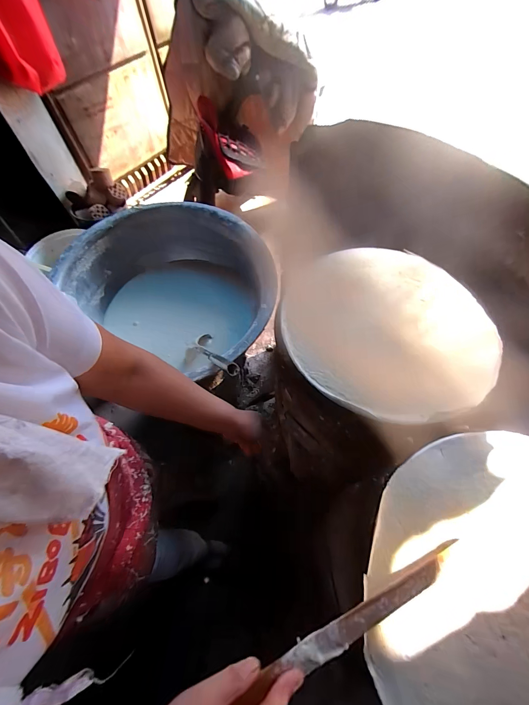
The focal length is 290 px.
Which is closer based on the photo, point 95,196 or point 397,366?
point 397,366

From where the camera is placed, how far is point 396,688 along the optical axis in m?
0.288

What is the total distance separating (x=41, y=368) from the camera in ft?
0.757

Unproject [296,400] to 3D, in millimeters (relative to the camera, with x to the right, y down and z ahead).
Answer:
(71, 107, 632)

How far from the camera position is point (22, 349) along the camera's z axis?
0.203 metres

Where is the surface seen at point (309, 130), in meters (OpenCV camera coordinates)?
(0.114, -0.555, 0.714)

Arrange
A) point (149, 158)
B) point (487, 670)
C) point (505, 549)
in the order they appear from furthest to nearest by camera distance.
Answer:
point (149, 158) → point (505, 549) → point (487, 670)

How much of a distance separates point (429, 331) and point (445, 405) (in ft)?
0.469

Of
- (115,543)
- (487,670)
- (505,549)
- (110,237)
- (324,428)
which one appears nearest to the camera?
(487,670)

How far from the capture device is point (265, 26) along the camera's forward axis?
121.8cm

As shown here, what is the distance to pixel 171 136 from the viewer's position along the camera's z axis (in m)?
1.748

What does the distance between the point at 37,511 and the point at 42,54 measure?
2.062 m

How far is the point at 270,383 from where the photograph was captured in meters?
1.476

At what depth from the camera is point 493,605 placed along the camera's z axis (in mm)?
319

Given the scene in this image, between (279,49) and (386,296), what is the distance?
5.010 ft

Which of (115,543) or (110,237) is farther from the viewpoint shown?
(110,237)

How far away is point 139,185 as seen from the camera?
2.283 metres

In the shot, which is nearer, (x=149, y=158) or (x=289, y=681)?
(x=289, y=681)

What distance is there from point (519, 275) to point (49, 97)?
7.452 ft

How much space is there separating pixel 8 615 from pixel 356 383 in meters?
0.442

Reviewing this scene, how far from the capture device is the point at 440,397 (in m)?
0.446

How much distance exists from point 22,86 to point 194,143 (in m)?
0.780

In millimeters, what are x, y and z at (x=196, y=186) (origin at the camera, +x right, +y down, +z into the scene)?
(-425, -1031, 1775)
